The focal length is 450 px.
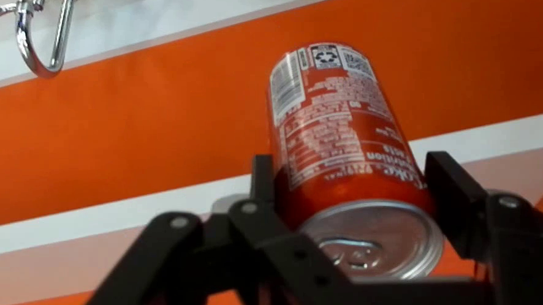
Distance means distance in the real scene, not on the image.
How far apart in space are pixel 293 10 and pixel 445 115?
11.79 inches

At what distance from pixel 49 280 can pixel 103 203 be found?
0.171 m

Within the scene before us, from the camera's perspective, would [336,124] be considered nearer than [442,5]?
Yes

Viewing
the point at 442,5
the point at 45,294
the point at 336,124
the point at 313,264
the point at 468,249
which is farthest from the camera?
the point at 442,5

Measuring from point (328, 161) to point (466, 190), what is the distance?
0.042 metres

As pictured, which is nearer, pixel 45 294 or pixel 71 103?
pixel 45 294

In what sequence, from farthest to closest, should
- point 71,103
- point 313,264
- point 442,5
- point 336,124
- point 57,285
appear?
point 71,103
point 442,5
point 57,285
point 336,124
point 313,264

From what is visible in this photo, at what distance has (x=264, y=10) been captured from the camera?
72.5 centimetres

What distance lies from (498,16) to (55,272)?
0.653 meters

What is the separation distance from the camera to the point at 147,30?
76.2 cm

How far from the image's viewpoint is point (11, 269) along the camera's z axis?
444 millimetres

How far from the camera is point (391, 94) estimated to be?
0.615m

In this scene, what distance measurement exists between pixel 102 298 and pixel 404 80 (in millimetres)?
587

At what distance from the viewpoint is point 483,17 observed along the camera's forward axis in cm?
63.3

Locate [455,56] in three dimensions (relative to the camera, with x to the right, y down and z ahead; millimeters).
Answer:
(255, -134, 617)

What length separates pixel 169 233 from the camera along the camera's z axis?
4.45 inches

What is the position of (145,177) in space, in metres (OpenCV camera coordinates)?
(-0.184, 0.036, 0.655)

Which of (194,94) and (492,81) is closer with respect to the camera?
(492,81)

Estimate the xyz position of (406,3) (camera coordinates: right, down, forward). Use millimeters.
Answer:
(207, -229, 675)

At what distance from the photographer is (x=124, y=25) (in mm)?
781

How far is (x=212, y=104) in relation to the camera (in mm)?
680

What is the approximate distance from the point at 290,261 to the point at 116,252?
37.6 centimetres

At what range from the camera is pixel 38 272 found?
460 mm
